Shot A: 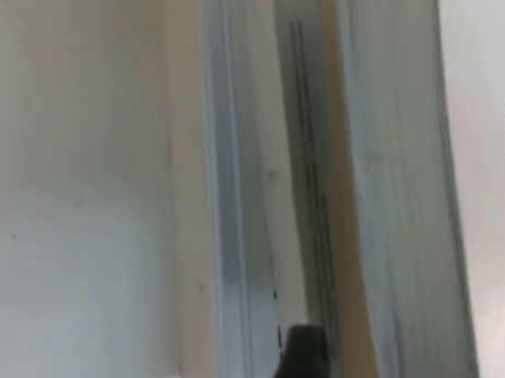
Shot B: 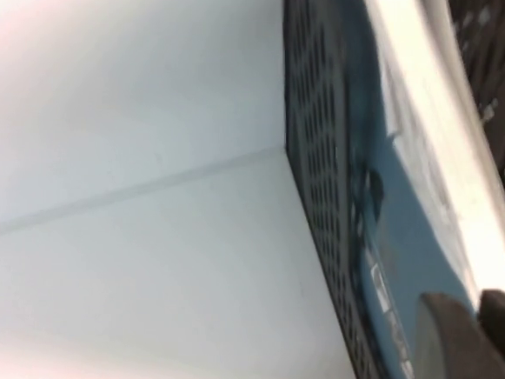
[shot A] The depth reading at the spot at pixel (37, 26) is 233 mm.
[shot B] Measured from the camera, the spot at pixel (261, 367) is 445 mm away.
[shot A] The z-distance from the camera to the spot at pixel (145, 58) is 267 mm.
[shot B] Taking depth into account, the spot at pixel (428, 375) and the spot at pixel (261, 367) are 369 mm apart.
